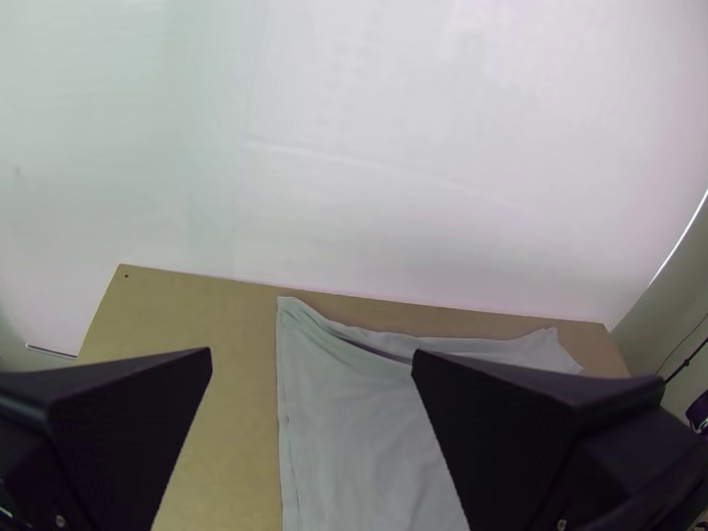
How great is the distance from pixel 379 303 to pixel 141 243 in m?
0.42

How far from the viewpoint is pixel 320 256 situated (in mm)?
546

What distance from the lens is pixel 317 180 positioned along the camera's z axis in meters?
0.46

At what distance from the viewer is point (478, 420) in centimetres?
7.2

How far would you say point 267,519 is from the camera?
0.944 feet

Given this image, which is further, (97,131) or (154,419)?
(97,131)

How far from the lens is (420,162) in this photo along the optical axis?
0.46m

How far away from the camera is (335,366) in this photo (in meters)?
0.47

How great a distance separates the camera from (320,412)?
16.22 inches

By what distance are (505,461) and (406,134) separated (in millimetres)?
434

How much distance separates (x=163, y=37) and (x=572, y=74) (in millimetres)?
576

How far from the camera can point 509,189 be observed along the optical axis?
1.693 feet

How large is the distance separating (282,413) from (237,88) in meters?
0.41

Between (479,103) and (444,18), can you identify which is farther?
(479,103)

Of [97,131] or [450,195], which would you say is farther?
[450,195]

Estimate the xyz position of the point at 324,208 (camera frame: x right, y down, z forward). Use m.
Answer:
(-0.041, -0.082, 0.490)

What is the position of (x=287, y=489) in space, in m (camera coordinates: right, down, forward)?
(-0.068, 0.257, 0.323)

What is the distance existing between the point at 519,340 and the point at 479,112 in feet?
1.50

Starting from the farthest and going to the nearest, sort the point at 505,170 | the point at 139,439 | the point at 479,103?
the point at 505,170 → the point at 479,103 → the point at 139,439

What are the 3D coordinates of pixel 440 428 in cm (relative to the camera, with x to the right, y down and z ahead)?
(2.7, 4.8, 9.0)

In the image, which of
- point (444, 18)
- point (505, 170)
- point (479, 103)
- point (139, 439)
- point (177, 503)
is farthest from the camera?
point (505, 170)

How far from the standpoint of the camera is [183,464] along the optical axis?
30.2 centimetres

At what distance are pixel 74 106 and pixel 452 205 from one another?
0.58 m
